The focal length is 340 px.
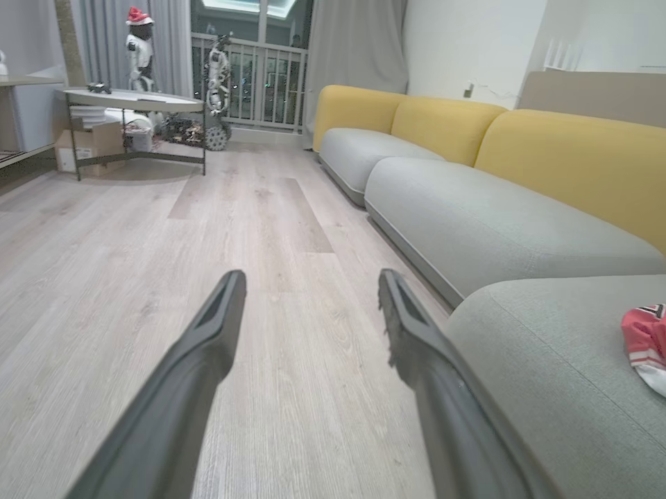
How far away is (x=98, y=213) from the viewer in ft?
4.785

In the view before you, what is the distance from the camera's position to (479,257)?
3.172ft

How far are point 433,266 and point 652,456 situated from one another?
0.836m

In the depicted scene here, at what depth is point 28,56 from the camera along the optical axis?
6.426ft

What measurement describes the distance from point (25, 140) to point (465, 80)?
277.5 cm

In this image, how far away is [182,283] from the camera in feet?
3.494

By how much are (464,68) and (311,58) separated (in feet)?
5.121

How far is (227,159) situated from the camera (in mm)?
2695

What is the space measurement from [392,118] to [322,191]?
3.791ft

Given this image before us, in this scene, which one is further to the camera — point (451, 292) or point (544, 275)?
point (451, 292)

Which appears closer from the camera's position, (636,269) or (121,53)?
(636,269)

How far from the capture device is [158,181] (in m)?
1.970

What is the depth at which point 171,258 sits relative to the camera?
3.924 feet

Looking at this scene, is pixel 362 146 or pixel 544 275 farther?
pixel 362 146

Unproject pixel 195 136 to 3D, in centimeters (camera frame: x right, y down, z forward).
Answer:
(-124.1, -102.8, 296.9)

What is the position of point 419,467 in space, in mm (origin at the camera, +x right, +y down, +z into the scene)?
(159, 403, 634)

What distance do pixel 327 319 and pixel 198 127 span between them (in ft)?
8.697

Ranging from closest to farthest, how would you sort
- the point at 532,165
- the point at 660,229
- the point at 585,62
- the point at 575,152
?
the point at 660,229, the point at 575,152, the point at 532,165, the point at 585,62

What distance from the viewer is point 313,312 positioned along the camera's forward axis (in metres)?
1.034

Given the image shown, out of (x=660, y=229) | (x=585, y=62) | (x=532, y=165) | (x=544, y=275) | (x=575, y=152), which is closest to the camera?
(x=544, y=275)

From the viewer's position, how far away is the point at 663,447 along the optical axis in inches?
13.90

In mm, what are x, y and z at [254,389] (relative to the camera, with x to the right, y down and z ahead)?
(-175, 310, 747)

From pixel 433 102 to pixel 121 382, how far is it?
95.92 inches
